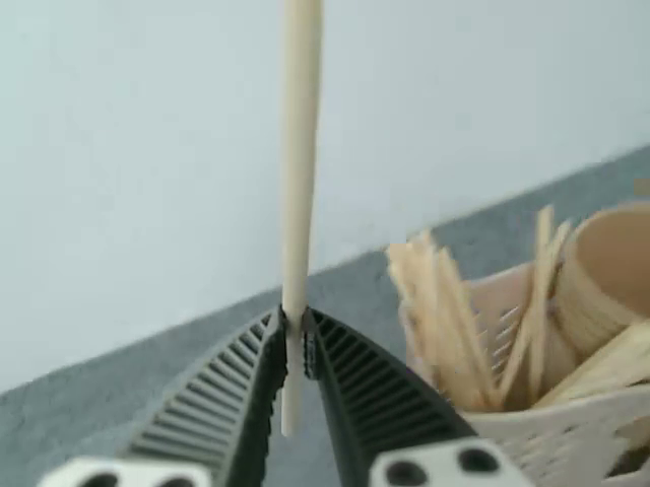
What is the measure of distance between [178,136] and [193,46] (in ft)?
0.223

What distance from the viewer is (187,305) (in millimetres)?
451

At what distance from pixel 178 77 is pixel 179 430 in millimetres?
305

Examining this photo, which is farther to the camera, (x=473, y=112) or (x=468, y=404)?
(x=473, y=112)

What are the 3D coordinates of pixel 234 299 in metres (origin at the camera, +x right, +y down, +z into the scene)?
(-0.091, 0.057, 0.469)

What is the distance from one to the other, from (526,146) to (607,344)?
0.374 meters

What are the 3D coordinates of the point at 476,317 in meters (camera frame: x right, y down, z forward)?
(0.083, 0.039, 0.248)

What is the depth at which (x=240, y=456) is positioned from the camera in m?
0.076

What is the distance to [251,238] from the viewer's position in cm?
43.8

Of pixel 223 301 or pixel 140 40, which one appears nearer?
pixel 140 40

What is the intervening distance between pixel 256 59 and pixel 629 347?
11.72 inches

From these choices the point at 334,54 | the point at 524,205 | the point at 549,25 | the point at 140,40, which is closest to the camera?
the point at 140,40

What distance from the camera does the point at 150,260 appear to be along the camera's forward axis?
1.342 feet

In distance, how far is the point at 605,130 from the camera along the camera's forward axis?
1.768ft

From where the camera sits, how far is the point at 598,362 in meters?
0.178

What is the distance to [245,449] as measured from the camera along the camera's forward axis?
0.263 ft

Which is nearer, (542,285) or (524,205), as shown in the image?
(542,285)

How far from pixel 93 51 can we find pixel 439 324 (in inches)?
10.93

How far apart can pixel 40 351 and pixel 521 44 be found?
524 millimetres

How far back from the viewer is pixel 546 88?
46.9cm

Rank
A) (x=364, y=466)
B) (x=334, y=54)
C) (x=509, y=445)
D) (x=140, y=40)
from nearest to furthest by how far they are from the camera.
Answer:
(x=364, y=466)
(x=509, y=445)
(x=140, y=40)
(x=334, y=54)

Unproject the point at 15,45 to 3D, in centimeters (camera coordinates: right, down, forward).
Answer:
(-19.1, -12.4, 28.4)

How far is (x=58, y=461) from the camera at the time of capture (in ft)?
1.193
